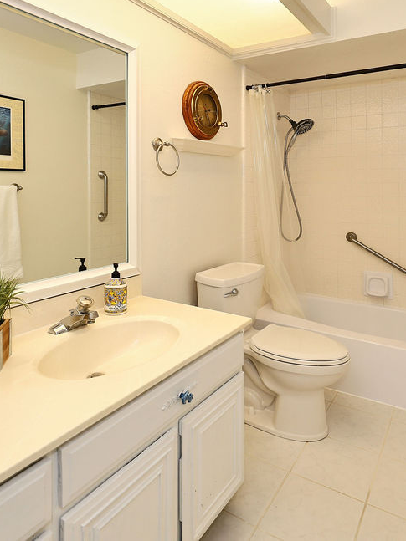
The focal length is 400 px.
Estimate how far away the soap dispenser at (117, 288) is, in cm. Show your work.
Opposite edges: (115, 262), (115, 314)
Real size ≈ 20.3 cm
Size in pixels = 314 - 262 = 52 px
Depth = focal length · real size / size in pixels = 400 · 20.3 / 52 = 156.2 cm
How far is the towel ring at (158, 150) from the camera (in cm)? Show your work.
Opposite edges: (160, 138), (167, 176)
Real size ≈ 19.4 cm
Size in pixels = √((167 - 160)² + (176 - 138)²) = 39 px
Depth = focal length · real size / size in pixels = 400 · 19.4 / 39 = 199.0 cm
